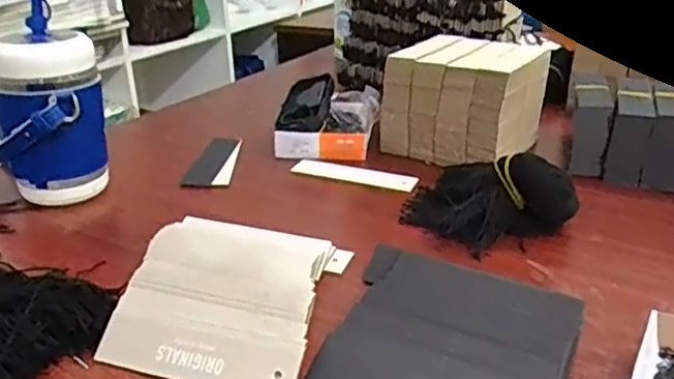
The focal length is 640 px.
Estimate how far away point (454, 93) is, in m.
0.640
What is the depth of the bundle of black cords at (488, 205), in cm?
53.5
